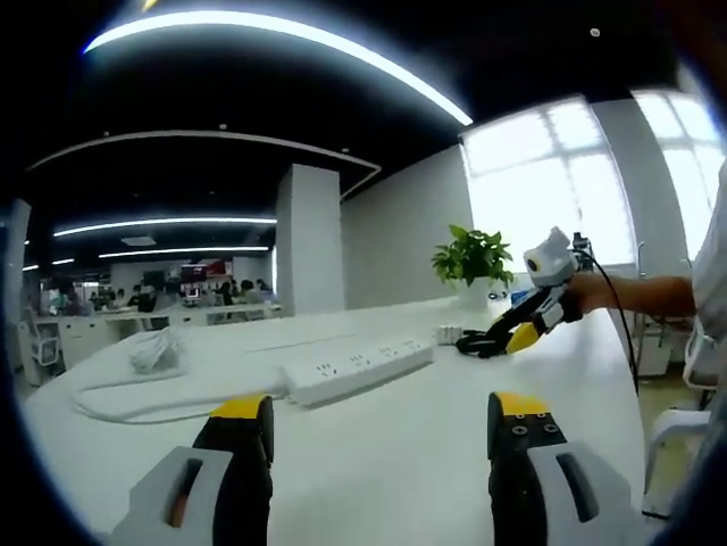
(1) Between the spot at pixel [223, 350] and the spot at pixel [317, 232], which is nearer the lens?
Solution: The spot at pixel [223, 350] is closer to the camera.
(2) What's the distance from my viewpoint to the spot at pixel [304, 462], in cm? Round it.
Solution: It's 12 cm away.
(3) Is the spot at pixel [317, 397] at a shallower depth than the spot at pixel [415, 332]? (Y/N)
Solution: Y
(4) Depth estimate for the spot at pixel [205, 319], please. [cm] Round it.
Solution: Maybe 185 cm.
